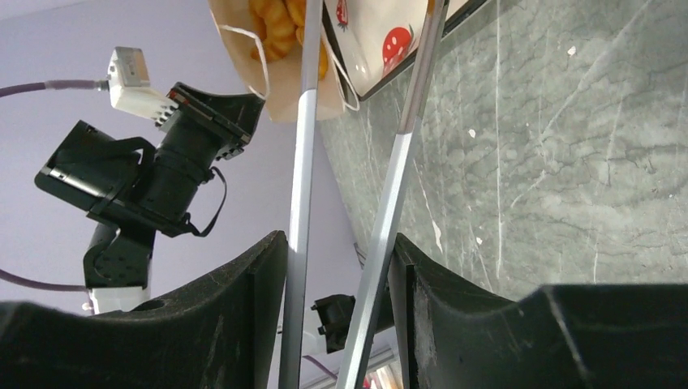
Query: Find the depth of the spot at (570, 258). In cm, please. No need to be exact.
Result: Estimated at 20 centimetres.
Query: How much farther from the camera is the spot at (78, 73) than the spot at (454, 240) (cm)? No need to be exact.
Result: By about 41 centimetres.
Query: between the spot at (162, 106) and the spot at (156, 48) which is further from camera
Result: Probably the spot at (156, 48).
Query: is the spot at (617, 74) further away than 6 centimetres from cam
(yes/no)
Result: yes
